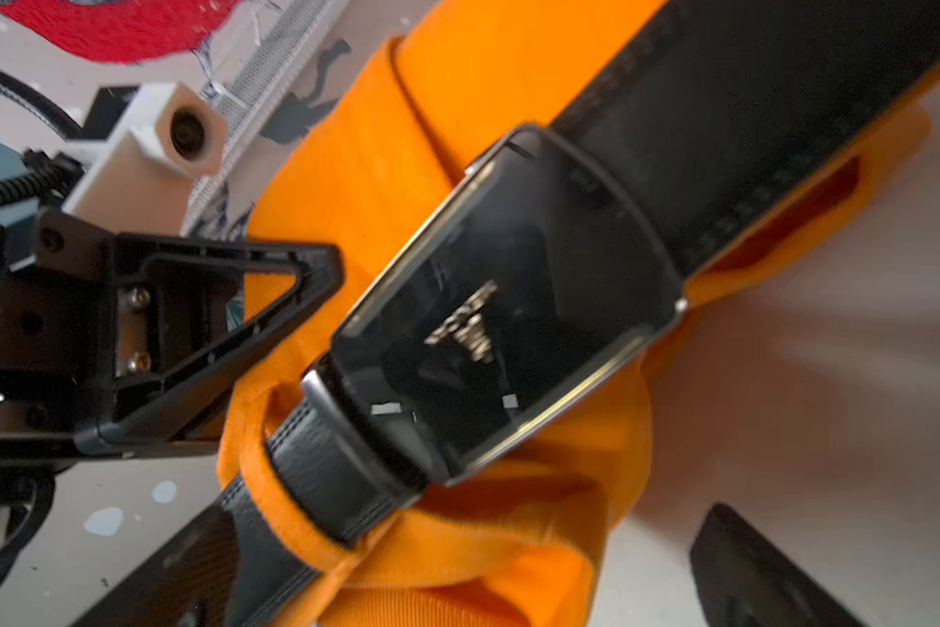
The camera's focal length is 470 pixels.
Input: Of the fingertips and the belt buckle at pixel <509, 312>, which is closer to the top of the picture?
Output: The belt buckle at pixel <509, 312>
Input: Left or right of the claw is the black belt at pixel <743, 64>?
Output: Right
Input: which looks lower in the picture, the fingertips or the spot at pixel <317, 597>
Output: The spot at pixel <317, 597>
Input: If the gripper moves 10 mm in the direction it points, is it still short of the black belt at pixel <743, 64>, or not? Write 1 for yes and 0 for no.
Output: 1
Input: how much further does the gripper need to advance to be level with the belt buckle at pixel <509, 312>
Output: Approx. 1.6 cm
